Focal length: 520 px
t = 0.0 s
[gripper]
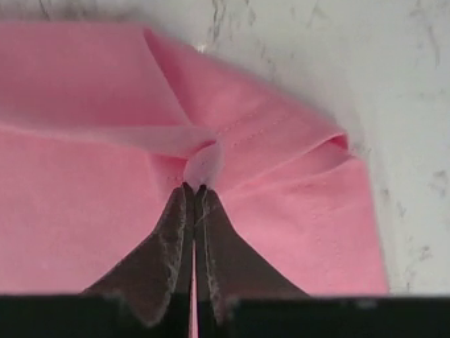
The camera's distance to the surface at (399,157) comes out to two hundred five millimetres.
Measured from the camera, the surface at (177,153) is one hundred eighty millimetres away.
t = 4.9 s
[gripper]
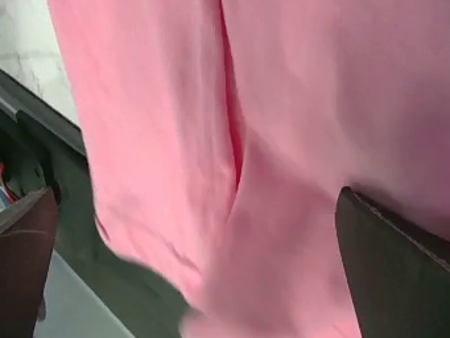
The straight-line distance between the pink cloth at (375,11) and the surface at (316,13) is sixteen millimetres.
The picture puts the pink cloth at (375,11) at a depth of one hundred seventeen millimetres.
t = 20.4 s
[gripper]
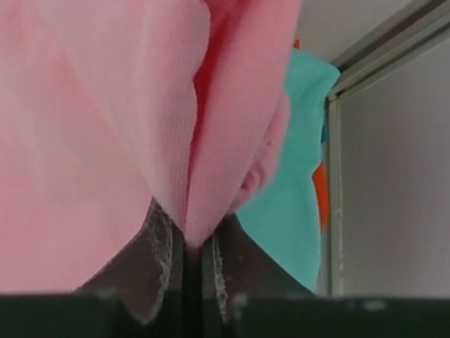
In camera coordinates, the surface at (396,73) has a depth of four hundred fifty-nine millimetres.
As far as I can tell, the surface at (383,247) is four hundred sixty-two millimetres from the camera.
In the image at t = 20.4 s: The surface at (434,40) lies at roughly four hundred eight millimetres from the camera.
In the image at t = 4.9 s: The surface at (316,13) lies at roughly one hundred twenty-eight millimetres from the camera.
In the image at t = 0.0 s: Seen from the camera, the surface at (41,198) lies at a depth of one hundred eighty-four millimetres.
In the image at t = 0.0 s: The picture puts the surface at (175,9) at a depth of one hundred seventy-one millimetres.
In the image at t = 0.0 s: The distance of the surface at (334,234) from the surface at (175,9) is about one hundred five millimetres.
